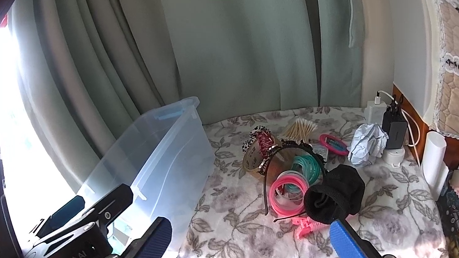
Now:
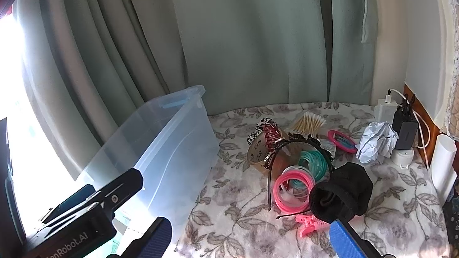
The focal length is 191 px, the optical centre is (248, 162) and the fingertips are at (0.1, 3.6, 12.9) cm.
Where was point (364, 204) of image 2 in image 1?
[357, 203]
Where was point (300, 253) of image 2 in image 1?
[298, 254]
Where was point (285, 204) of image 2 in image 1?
[281, 208]
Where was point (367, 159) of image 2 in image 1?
[358, 161]
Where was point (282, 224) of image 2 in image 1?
[279, 227]
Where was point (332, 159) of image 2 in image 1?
[325, 162]
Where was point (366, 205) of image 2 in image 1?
[359, 204]
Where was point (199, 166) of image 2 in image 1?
[196, 175]
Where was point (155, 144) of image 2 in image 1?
[154, 155]
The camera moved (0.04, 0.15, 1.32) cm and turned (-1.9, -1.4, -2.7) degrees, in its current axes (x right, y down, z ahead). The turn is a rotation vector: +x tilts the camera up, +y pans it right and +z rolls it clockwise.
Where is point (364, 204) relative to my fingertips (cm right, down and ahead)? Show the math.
Same point in image 1: (357, 203)
Lens distortion: too large to triangulate
Estimated depth ~ 22.1 cm
Right of the camera ~ 15.8 cm
Down from the camera ~ 5.7 cm
Offset = (right, down, depth) - fingertips = (15.8, 5.7, 22.1) - (0.1, 3.6, 12.9) = (15.7, 2.1, 9.2) cm
If I closed now, would that point be between the fingertips? no
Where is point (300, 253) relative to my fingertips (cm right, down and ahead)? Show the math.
Same point in image 1: (298, 254)
Lens distortion: too large to triangulate
Estimated depth ~ 24.2 cm
Right of the camera ~ 7.3 cm
Down from the camera ~ 12.9 cm
Offset = (right, down, depth) - fingertips = (7.3, 12.9, 24.2) - (0.1, 3.6, 12.9) = (7.2, 9.3, 11.3) cm
If I closed now, would that point be between the fingertips? no
